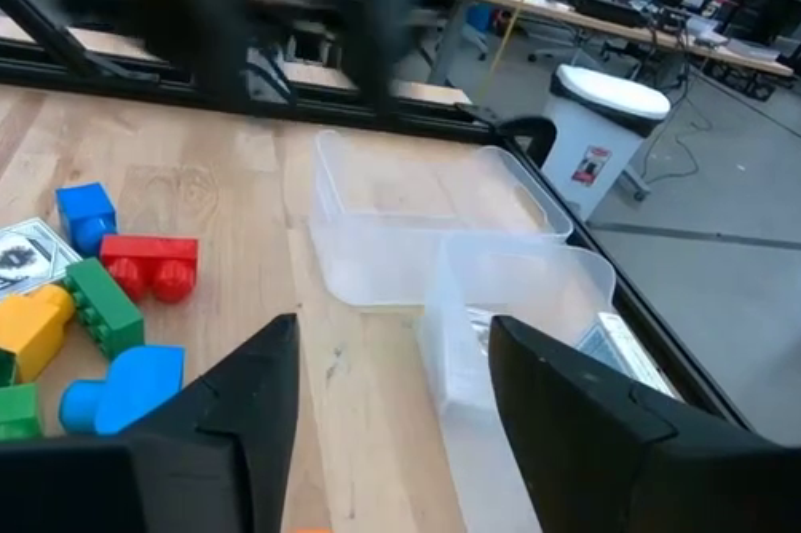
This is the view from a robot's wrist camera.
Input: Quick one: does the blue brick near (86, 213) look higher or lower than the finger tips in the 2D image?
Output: In the 2D image, the blue brick near (86, 213) appears higher than the finger tips.
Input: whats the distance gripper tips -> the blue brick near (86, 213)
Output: Estimated at 12.9 in.
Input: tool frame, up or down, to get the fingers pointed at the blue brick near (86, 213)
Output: Shift down.
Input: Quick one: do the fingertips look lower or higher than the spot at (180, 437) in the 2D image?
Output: In the 2D image, the fingertips appear higher than the spot at (180, 437).
